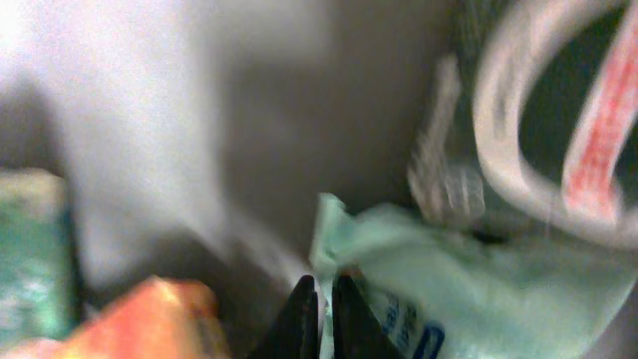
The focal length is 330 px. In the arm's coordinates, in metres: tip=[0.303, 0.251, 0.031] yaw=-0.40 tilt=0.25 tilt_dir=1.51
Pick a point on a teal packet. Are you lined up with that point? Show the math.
Teal packet: pixel (521, 298)
Spot straight below the gripper: (320, 279)
Offset right in the picture ≈ 0.052 m
Offset up in the picture ≈ 0.008 m, after correcting for the viewing angle (in raw pixels, the point is below the landing spot)
Picture right, in the arm's axes = (cos(yaw), sin(yaw)) = (cos(-0.40), sin(-0.40)) = (0.921, -0.389)
Picture up, in the arm's axes = (-sin(yaw), cos(yaw)) = (0.389, 0.921)
Move = offset right × picture right + offset up × picture up = 0.052 × (0.921, -0.389) + 0.008 × (0.389, 0.921) = (0.051, -0.013) m
Goal = tip + move = (0.303, 0.251) + (0.051, -0.013) = (0.354, 0.238) m
Distance to move = √(0.051² + (-0.013)²) = 0.053 m
Lined up (within 0.02 m)? 0.053 ≥ 0.02, so no
